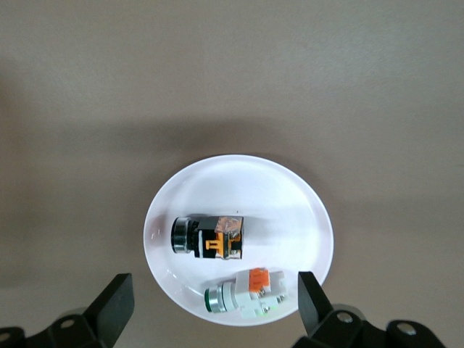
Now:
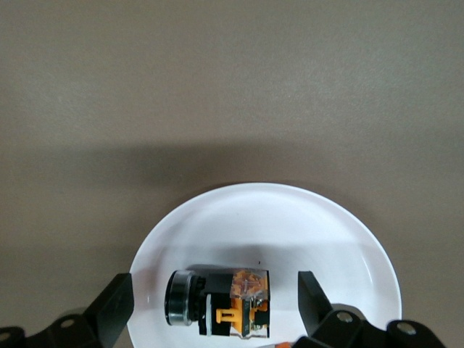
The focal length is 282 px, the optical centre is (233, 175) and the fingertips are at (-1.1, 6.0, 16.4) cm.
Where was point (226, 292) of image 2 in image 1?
[212, 229]
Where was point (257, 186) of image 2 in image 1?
[234, 157]
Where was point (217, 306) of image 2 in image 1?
[206, 238]
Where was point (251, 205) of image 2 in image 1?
[231, 171]
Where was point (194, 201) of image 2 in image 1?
[189, 168]
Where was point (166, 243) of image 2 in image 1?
[170, 199]
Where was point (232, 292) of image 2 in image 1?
[216, 229]
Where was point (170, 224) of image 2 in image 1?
[172, 185]
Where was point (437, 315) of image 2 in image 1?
[359, 243]
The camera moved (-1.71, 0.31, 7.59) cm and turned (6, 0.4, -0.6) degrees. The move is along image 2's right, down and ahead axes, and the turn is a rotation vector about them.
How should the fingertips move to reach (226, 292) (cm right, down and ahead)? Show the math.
Match in image 1: (212, 229)
Lens distortion: small
Corrected for the turn = (212, 229) rotated by (-6, -0.4, 0.6) degrees = (209, 260)
Parallax in y = 260 − 292 = -32 px
Pixels from centre = 260 − 175 = 85 px
Depth = (focal length × move down − pixels from centre × move ahead) ÷ parallax = (282 × 0.31 − 85 × 7.59) ÷ (-32) = (87.42 − 645.15) ÷ (-32) = -557.73 ÷ (-32) = 17.4 cm
Right of the camera = (x − centre x) × depth ÷ focal length = (226 − 233) × 17.4 ÷ 282 = -0.4 cm
Down from the camera = (y − centre y) × depth ÷ focal length = (292 − 175) × 17.4 ÷ 282 = 7.2 cm
Offset = (right, down, depth) − fingertips = (-0.4, 7.2, 17.4) − (-1.1, 6.0, 16.4) = (0.7, 1.2, 1.0) cm
Would the fingertips close on that exact spot? maybe
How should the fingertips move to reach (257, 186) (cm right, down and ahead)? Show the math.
Match in image 1: (234, 157)
Lens distortion: small
Corrected for the turn = (234, 157) rotated by (-6, -0.4, 0.6) degrees = (232, 187)
Parallax in x = 232 − 257 = -25 px
Pixels from centre = 232 − 233 = -1 px
Depth = (focal length × move right − pixels from centre × move ahead) ÷ parallax = (282 × (-1.71) − (-1) × 7.59) ÷ (-25) = (-482.22 − (-7.59)) ÷ (-25) = -474.63 ÷ (-25) = 19.0 cm
Right of the camera = (x − centre x) × depth ÷ focal length = (257 − 233) × 19.0 ÷ 282 = 1.6 cm
Down from the camera = (y − centre y) × depth ÷ focal length = (186 − 175) × 19.0 ÷ 282 = 0.7 cm
Offset = (right, down, depth) − fingertips = (1.6, 0.7, 19.0) − (-1.1, 6.0, 16.4) = (2.7, -5.3, 2.6) cm
Would the fingertips close on that exact spot? no
